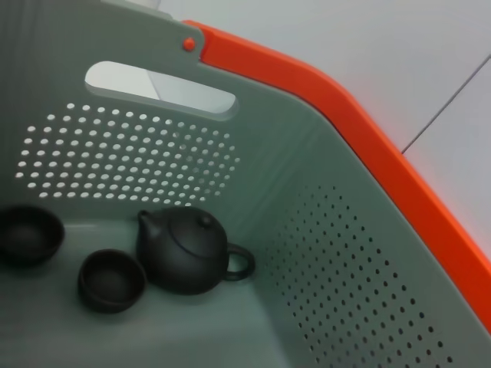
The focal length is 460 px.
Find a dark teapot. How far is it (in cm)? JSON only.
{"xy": [185, 249], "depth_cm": 35.3}
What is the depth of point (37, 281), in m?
0.324
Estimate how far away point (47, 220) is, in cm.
33.7
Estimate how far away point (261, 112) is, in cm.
35.3
